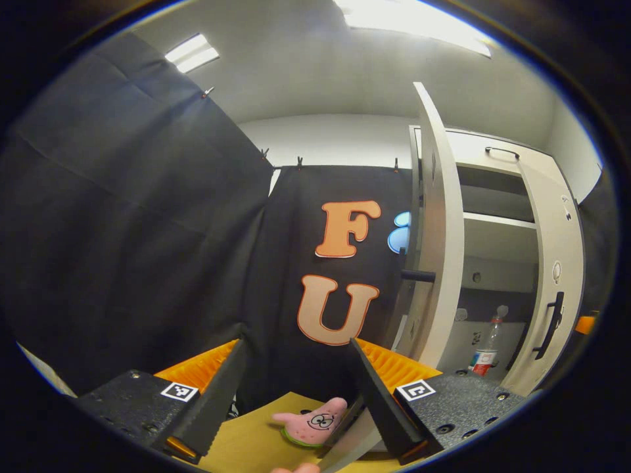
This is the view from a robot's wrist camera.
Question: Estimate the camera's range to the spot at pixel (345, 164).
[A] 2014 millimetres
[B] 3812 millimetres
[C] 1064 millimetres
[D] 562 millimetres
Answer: C

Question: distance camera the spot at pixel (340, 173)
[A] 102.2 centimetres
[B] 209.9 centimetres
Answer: A

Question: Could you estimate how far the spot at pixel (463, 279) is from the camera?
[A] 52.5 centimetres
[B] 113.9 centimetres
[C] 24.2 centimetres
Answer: A

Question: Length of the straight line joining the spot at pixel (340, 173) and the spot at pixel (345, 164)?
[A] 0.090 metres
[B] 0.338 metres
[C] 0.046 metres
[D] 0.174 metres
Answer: A

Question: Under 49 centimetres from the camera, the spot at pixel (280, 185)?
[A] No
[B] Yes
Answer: A

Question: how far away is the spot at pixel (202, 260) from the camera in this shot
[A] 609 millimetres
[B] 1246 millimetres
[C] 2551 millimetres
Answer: A

